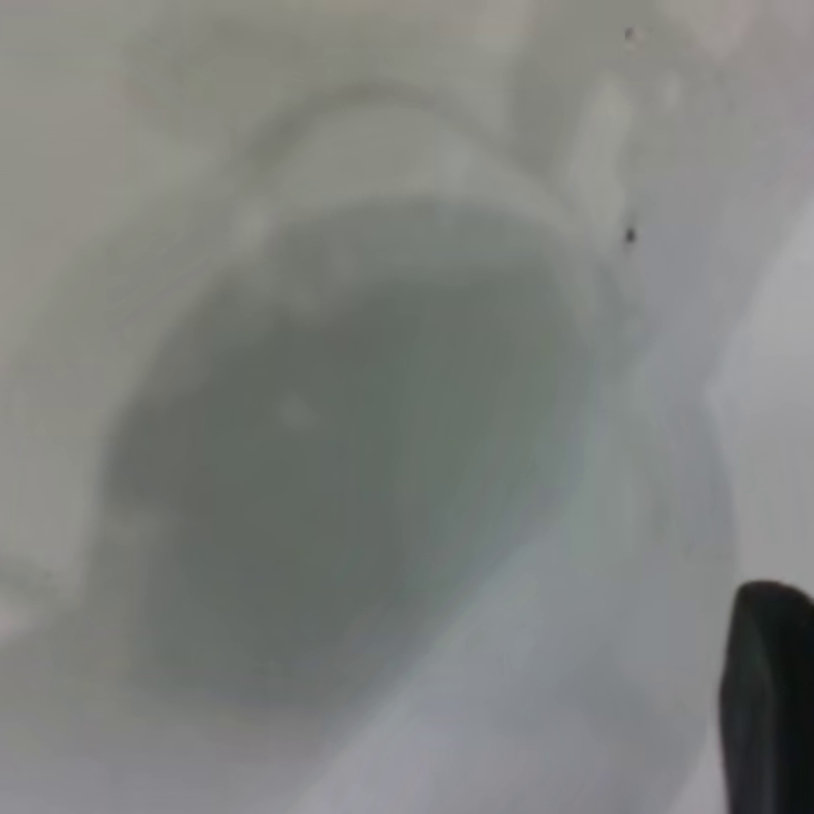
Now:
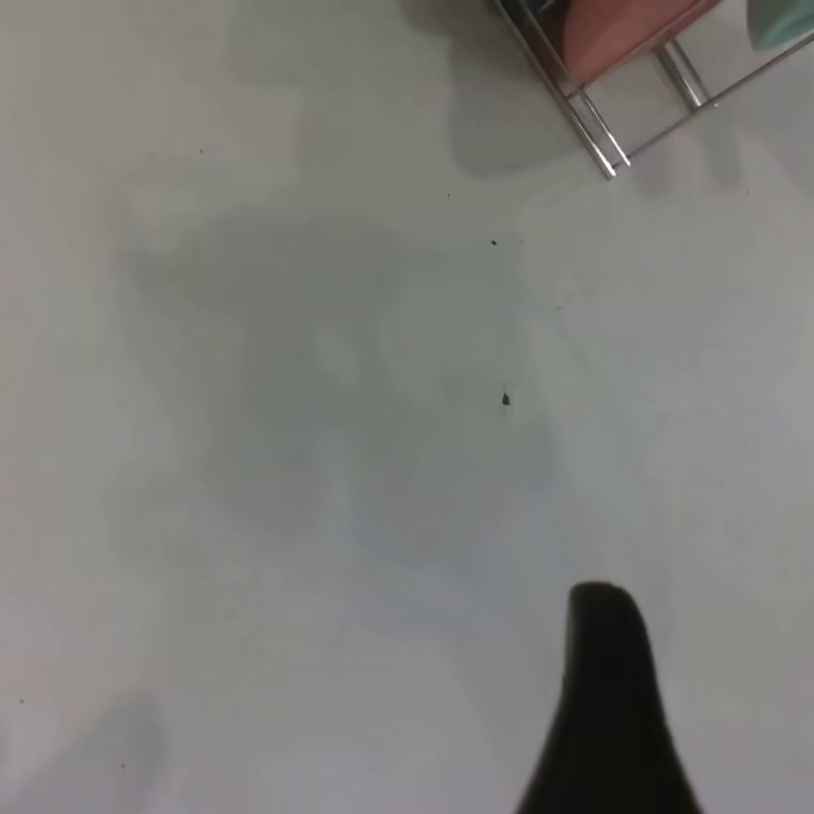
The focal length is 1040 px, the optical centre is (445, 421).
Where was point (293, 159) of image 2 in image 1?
out of view
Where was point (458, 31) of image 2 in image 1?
out of view
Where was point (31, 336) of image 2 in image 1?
[59, 103]
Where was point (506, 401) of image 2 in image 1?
[628, 234]
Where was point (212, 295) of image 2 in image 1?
[287, 70]
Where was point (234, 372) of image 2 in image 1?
[312, 172]
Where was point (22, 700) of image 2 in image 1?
[52, 571]
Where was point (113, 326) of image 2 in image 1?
[163, 99]
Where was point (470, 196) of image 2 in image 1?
out of view
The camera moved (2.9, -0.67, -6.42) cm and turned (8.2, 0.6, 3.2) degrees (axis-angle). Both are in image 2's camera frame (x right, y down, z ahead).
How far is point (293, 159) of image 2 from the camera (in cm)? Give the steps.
Same point in image 1: out of view, so can't triangulate
Depth by eye ≈ 36.9 cm
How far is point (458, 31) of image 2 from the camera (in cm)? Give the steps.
Same point in image 1: out of view, so can't triangulate
Depth by eye ≈ 43.8 cm
